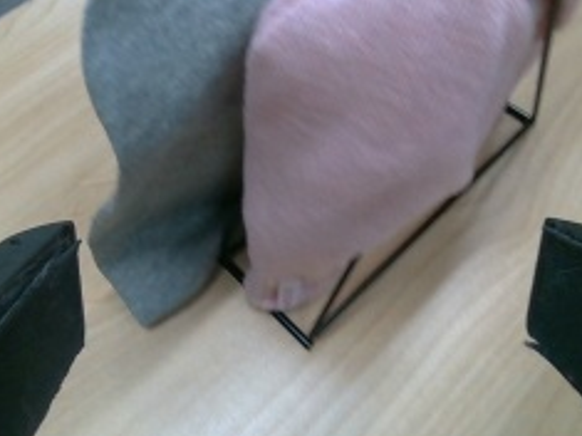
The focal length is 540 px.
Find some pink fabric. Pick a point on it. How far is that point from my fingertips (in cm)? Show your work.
Where the fingertips would meet: at (294, 251), depth ≈ 11.4 cm
Pink fabric: at (395, 43), depth ≈ 14.7 cm
Forward = object depth - fingertip depth = 14.7 - 11.4 = 3.3 cm
Right of the fingertips ≈ 3.0 cm
Down from the fingertips ≈ -5.5 cm
Distance = √(forward² + right² + down²) = √(3.3² + 3.0² + (-5.5)²) = 7.1 cm
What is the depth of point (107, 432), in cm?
24.9
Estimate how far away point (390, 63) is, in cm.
14.8
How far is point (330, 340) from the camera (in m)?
0.262
